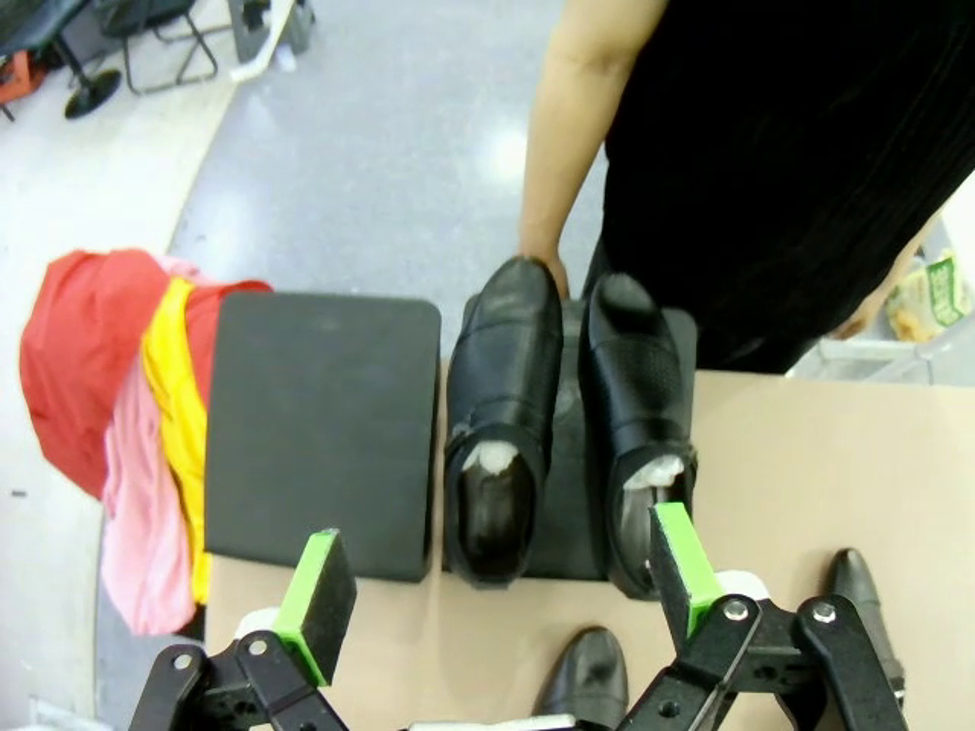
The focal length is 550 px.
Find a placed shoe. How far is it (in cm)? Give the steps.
Location: (631, 369)
Edge pixels: (593, 437), (689, 434)
Apparent size = √((689 − 593)² + (437 − 434)²) = 96 px
Real size ≈ 7.5 cm
Distance = focal length × real size / apparent size = 550 × 7.5 / 96 = 43.0 cm
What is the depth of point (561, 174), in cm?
54.0
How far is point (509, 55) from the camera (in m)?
2.030
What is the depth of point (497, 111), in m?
1.903
